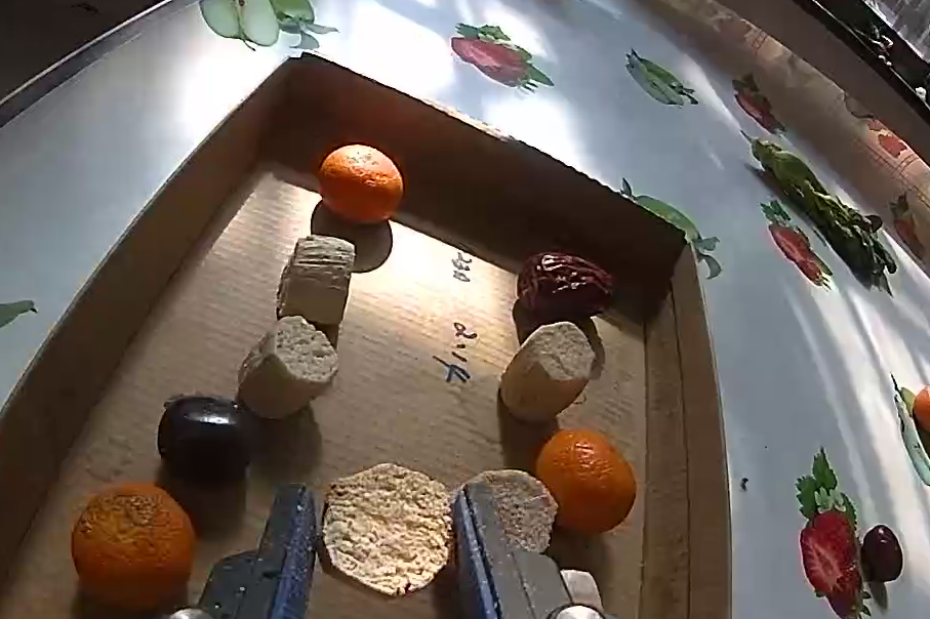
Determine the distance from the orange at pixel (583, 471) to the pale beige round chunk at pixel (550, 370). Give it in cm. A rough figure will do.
Just about 4 centimeters.
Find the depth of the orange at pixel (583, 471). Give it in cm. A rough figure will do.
Around 18 centimeters.
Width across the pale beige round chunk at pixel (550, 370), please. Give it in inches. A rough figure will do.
I'd put it at 1 inch.
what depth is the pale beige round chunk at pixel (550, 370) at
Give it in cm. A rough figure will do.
Maybe 20 centimeters.
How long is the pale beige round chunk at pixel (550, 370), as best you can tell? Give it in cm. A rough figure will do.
close to 4 centimeters
